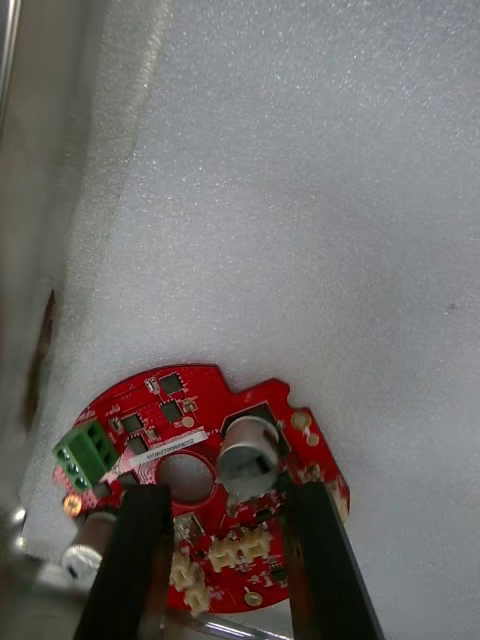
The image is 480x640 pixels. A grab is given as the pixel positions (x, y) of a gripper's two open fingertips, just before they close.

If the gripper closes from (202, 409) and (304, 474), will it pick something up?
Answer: Yes

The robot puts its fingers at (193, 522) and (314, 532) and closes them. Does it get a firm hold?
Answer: No

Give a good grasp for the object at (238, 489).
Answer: [[187, 435], [317, 455]]

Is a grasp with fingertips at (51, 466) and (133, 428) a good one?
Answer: Yes

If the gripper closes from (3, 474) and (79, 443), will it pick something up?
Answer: No

